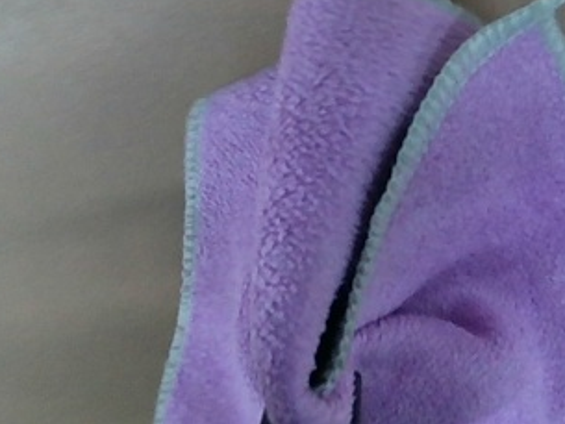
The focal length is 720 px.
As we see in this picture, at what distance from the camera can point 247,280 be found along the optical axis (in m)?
0.134

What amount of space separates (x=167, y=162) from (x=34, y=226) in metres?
0.059

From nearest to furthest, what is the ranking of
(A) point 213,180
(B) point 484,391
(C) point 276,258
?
(C) point 276,258 → (B) point 484,391 → (A) point 213,180

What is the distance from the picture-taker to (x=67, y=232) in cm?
25.6

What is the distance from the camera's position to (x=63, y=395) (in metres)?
0.292

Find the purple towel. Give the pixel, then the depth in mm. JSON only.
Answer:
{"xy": [417, 256], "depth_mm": 158}

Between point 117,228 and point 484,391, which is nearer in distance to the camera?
point 484,391

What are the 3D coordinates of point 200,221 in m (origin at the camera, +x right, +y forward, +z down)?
(-0.020, 0.184, 0.002)

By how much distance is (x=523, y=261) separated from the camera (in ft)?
0.547

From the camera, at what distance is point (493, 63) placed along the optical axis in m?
0.150

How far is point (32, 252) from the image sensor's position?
26.4 centimetres

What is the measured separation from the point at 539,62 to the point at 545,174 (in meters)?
0.027

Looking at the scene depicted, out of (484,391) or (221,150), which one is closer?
(484,391)

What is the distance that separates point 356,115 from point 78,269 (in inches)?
6.21

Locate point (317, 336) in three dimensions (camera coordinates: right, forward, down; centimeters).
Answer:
(0.7, 13.1, 2.2)

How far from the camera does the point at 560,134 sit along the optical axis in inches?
6.25

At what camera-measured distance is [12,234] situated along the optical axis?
0.262 metres

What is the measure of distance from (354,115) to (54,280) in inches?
6.63
